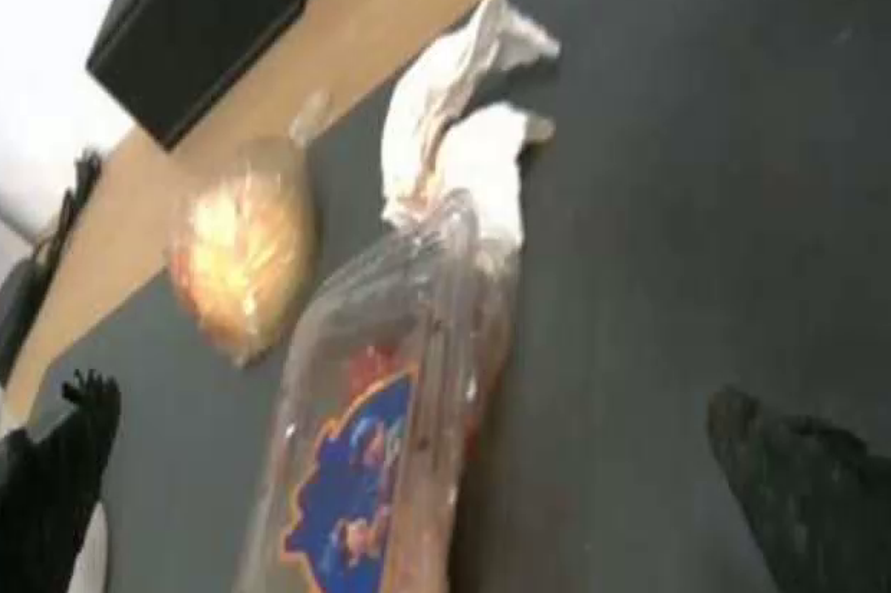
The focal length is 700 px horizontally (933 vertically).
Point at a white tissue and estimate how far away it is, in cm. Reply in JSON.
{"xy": [500, 39], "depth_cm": 29.1}
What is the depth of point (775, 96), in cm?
22.1
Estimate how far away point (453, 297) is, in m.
0.255
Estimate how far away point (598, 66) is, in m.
0.284
